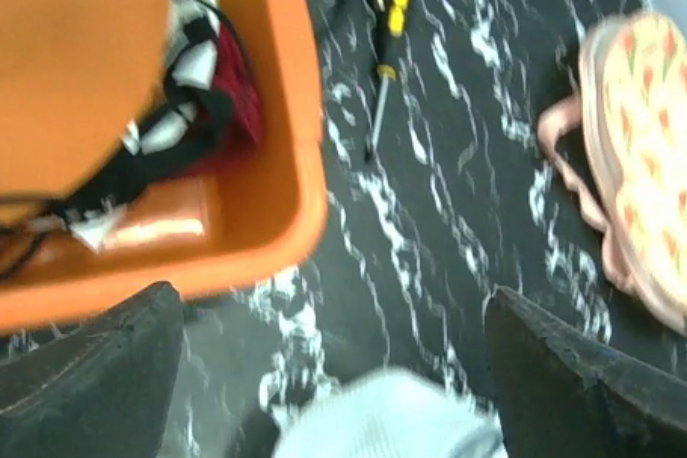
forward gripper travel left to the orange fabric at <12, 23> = 17.9 cm
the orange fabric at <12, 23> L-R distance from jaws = left: 15.0 cm
